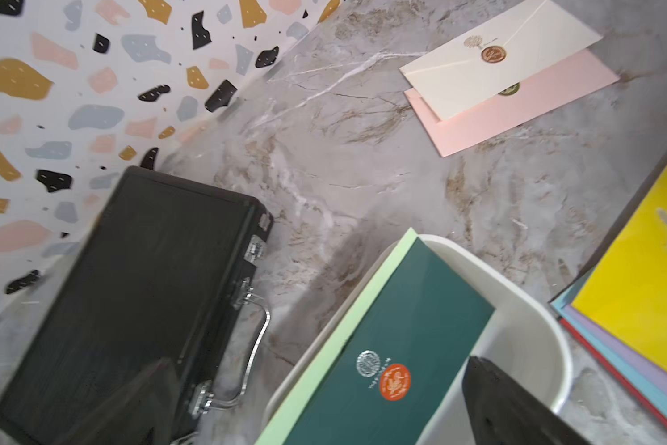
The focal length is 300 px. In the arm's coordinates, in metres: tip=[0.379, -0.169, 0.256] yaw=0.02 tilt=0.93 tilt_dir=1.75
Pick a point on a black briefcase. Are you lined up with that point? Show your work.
Black briefcase: at (138, 279)
Where the gripper would land if it went straight down: (366, 363)
Offset right in the image ≈ -0.240 m
Offset up in the image ≈ 0.079 m
Image right, in the arm's axes = (cos(yaw), sin(yaw)) = (cos(0.02), sin(0.02)) = (1.000, 0.020)
Image up, in the arm's axes = (-sin(yaw), cos(yaw)) = (-0.020, 1.000)
Move = offset right * image right + offset up * image up = -0.240 * (1.000, 0.020) + 0.079 * (-0.020, 1.000) = (-0.242, 0.074) m
Goal = tip + move = (0.379, -0.169) + (-0.242, 0.074) = (0.137, -0.095) m
Length of the move = sqrt((-0.242)^2 + 0.074^2) = 0.253 m
Lined up (within 0.02 m)? 0.253 >= 0.02, so no
